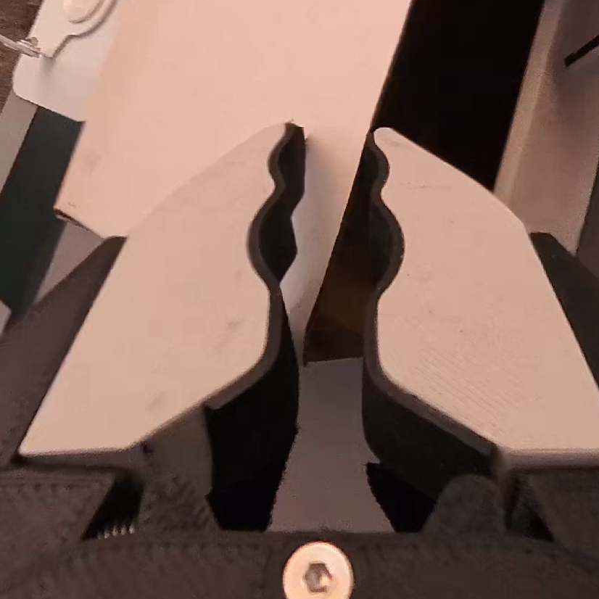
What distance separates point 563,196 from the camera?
0.20 m

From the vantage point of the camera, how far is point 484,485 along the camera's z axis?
6.4 centimetres

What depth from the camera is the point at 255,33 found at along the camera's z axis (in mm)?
166

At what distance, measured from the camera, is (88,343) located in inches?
3.19

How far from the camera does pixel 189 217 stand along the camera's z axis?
0.10m

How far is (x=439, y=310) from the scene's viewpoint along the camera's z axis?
3.22 inches

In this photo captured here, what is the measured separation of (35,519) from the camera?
2.59 inches

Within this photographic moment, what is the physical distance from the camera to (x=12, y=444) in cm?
7.2
